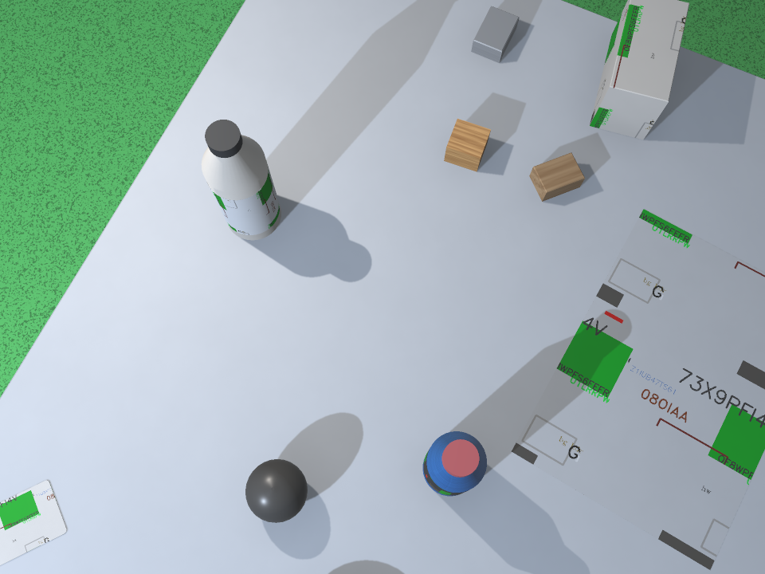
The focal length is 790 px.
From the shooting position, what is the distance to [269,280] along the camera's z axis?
81.9 cm

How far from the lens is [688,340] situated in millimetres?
801

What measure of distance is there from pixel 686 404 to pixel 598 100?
0.332 m

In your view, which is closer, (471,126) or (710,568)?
(710,568)

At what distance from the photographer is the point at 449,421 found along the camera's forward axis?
0.777 metres

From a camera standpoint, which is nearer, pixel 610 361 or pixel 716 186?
pixel 610 361

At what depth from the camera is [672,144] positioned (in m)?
0.867

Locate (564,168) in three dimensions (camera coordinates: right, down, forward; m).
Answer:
(0.191, -0.124, 0.831)

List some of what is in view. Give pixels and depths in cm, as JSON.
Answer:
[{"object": "ball", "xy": [276, 490], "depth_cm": 70.2}, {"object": "bottle", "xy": [240, 181], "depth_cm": 70.8}]

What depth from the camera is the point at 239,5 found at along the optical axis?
1670 millimetres

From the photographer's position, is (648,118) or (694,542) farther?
(648,118)

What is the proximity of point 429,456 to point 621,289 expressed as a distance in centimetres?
28.3

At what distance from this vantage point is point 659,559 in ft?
2.425

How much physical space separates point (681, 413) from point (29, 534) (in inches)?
25.02

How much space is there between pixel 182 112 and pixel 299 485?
1.414ft

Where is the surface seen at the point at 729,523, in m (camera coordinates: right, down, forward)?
(0.328, 0.223, 0.749)

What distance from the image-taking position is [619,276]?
821 mm

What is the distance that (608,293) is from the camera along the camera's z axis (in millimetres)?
816
